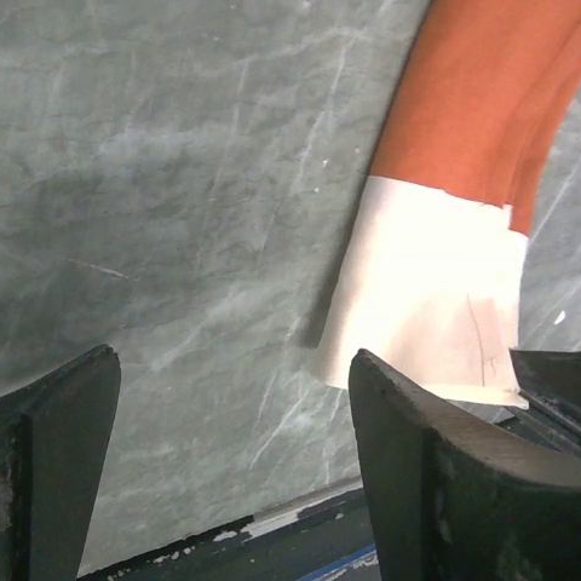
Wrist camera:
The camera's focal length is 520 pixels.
[INFO] the orange cloth at x=501, y=57 distance from lens (m): 0.172
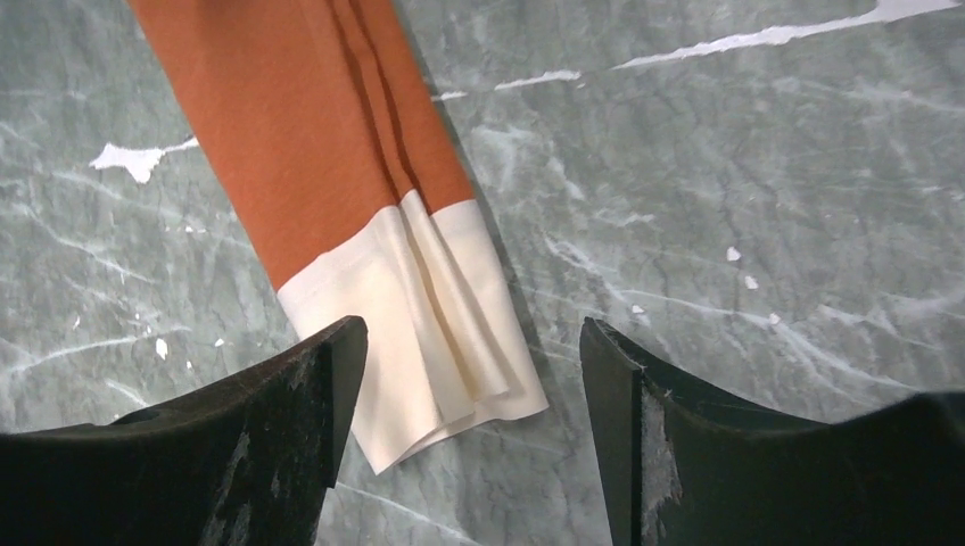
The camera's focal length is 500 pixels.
[INFO] the cloth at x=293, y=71 distance from lens (m): 0.183
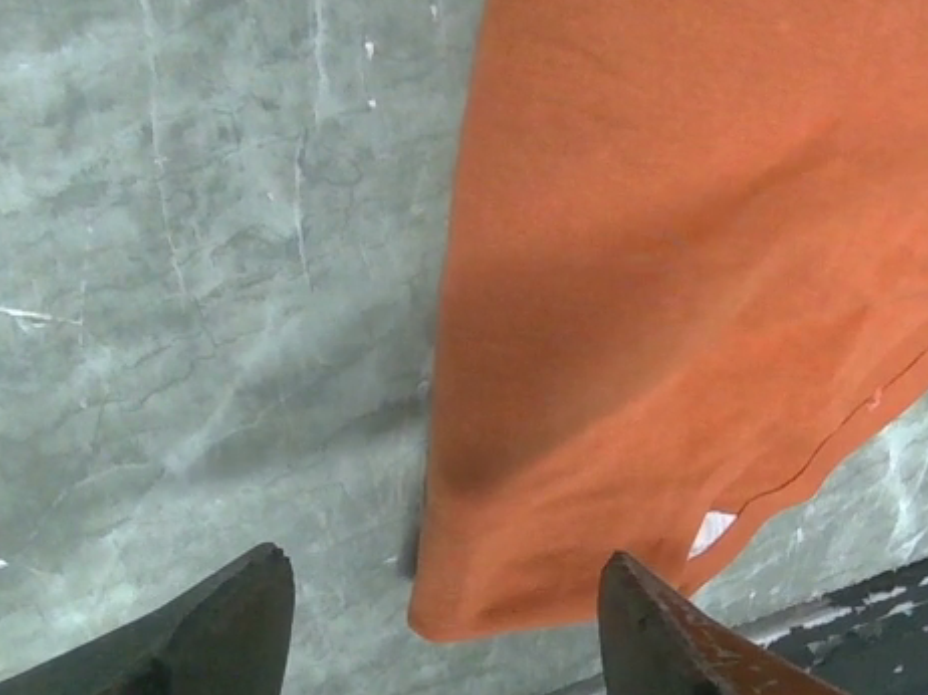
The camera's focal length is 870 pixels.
[INFO] the orange cloth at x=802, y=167 distance from lens (m): 0.186
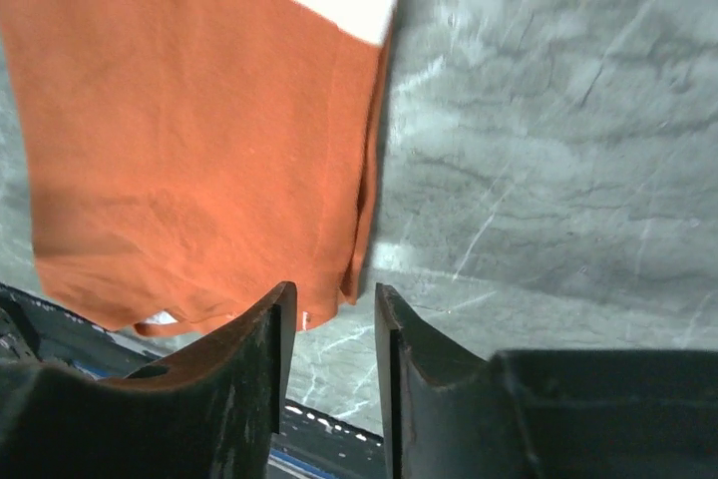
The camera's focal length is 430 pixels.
[INFO] the orange cloth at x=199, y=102 distance from lens (m): 0.156
